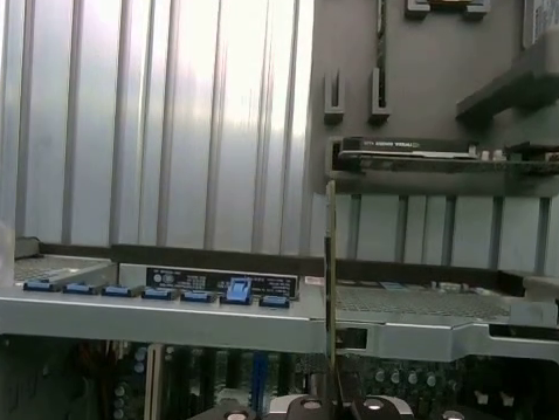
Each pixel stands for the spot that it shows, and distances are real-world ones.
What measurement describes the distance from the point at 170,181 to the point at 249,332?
0.657 feet

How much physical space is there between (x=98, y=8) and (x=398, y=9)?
24.2cm

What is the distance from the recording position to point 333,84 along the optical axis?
1.202 feet

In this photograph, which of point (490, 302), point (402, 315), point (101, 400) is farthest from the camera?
point (101, 400)

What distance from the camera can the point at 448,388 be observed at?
1.165 feet

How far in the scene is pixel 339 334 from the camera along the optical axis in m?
0.213

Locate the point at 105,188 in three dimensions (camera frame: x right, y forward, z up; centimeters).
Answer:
(-14.1, 38.4, 1.7)

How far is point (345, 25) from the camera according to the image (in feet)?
1.216

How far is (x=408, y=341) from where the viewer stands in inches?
8.30

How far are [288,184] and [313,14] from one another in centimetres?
13.7

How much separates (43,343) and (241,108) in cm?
22.2

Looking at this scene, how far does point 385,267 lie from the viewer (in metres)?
0.363

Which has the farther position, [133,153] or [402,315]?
[133,153]

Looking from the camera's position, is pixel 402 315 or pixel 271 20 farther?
pixel 271 20

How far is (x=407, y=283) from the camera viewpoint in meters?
0.359

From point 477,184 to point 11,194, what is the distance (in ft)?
1.255

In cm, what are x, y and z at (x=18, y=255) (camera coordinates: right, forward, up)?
(-19.6, 35.3, -3.5)

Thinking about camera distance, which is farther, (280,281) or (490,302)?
(280,281)

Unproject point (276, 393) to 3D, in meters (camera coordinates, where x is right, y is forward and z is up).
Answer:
(-0.002, 0.361, -0.147)

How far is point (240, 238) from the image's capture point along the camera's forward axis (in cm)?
37.8

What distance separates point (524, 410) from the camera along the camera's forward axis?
342 mm

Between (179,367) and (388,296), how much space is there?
182mm

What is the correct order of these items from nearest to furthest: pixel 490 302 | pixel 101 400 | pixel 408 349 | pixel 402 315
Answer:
pixel 408 349 → pixel 402 315 → pixel 490 302 → pixel 101 400
